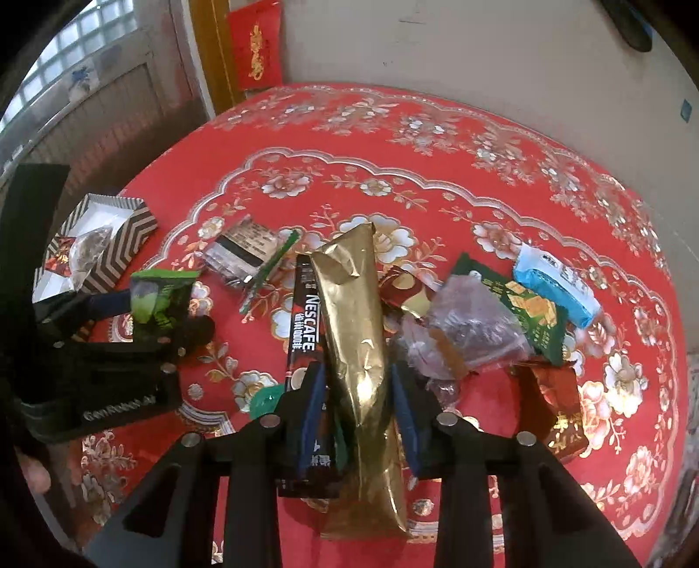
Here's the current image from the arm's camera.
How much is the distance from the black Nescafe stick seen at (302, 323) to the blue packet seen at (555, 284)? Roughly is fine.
Roughly 17 centimeters
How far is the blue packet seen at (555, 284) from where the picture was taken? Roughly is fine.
Roughly 15 centimeters
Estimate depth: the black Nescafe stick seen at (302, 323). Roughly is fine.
Roughly 14 centimeters
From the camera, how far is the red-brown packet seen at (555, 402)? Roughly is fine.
Roughly 11 centimeters
